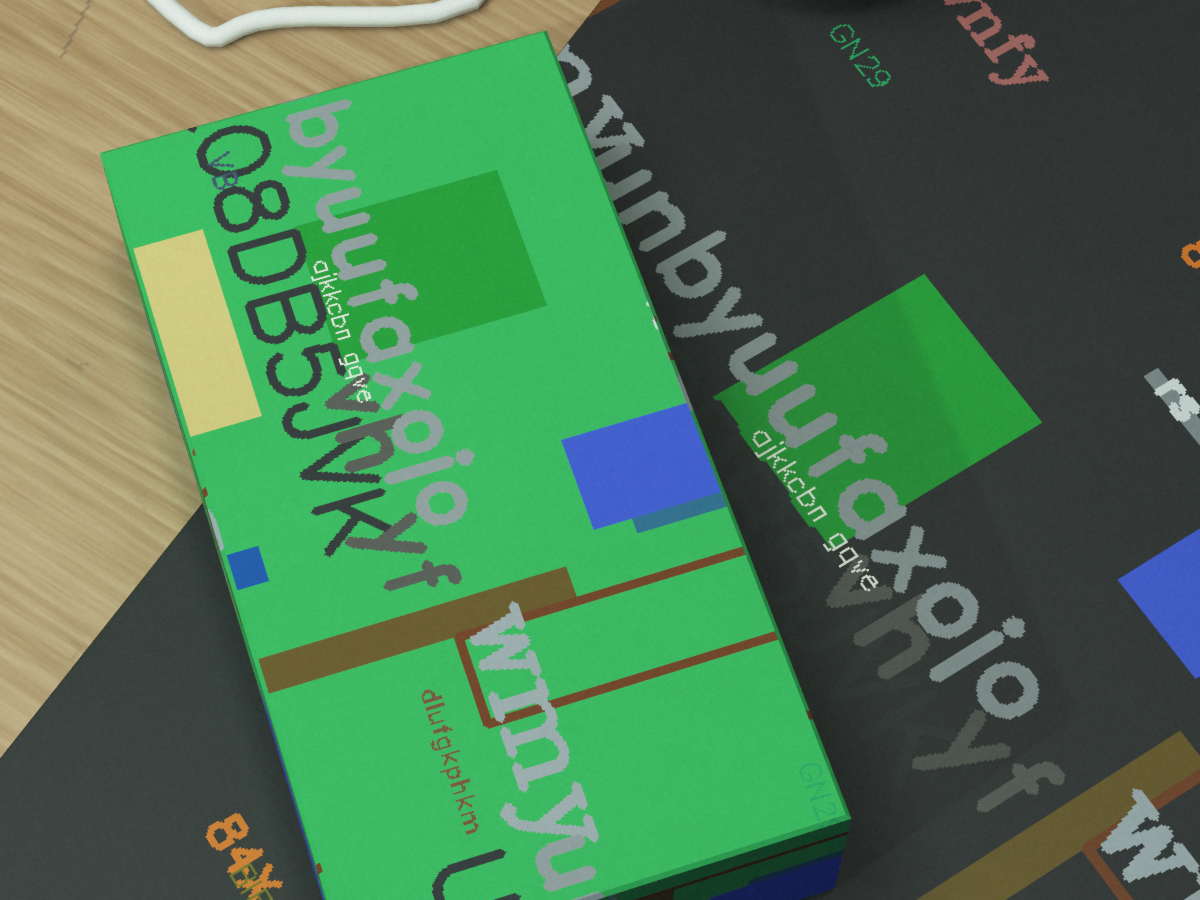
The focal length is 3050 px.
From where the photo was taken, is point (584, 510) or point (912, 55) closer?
point (584, 510)

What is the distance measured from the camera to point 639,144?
630 millimetres

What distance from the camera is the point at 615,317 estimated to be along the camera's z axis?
1.857ft

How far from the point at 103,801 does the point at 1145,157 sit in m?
0.248

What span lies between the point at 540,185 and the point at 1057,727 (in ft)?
0.464

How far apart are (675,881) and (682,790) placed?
0.051 ft

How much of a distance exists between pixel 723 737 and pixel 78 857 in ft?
0.409

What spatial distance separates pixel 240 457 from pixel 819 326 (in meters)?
0.127

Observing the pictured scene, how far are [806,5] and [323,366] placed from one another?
0.149m

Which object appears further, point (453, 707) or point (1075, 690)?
point (1075, 690)

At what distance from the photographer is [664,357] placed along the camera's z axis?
0.562 m

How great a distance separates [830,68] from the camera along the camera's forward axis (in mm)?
639

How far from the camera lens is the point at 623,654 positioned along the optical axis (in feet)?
1.760

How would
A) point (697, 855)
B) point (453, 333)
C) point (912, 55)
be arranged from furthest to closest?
point (912, 55), point (453, 333), point (697, 855)

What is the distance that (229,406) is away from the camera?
557 mm

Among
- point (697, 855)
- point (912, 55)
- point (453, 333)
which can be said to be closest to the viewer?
point (697, 855)

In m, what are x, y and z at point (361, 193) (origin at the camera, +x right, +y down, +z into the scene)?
(-0.045, -0.049, 0.577)

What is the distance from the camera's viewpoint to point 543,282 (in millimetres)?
569

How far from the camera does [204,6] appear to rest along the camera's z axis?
2.114ft

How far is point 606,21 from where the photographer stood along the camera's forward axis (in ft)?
2.111

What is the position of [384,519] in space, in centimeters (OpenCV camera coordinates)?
(-3.9, 1.2, 54.8)

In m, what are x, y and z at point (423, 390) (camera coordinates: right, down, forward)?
(-0.032, -0.011, 0.559)
